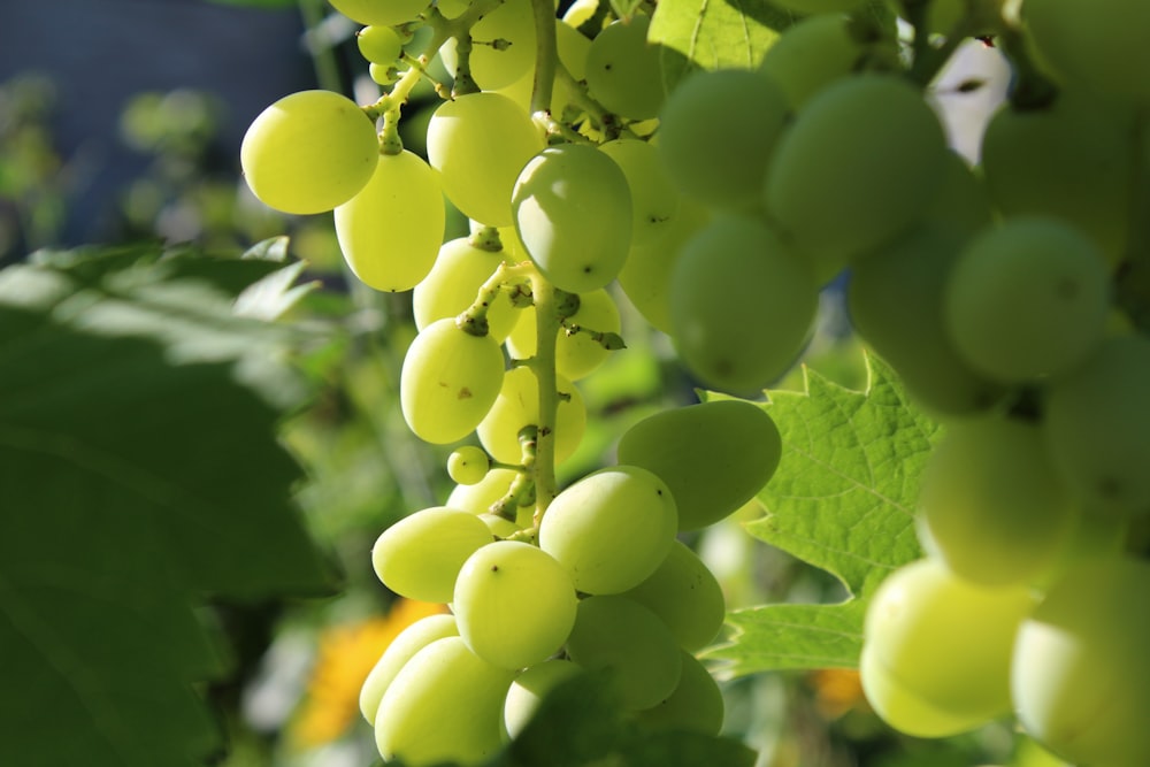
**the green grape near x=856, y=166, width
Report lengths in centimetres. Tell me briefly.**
1.8 centimeters

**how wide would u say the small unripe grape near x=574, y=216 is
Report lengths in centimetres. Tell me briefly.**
1.4 centimeters

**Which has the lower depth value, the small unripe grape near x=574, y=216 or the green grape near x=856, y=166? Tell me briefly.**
Should be the green grape.

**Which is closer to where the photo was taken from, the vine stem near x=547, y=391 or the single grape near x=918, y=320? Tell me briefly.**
The single grape sits closer.

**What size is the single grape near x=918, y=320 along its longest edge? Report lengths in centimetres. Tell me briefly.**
It's about 1.7 centimeters long.

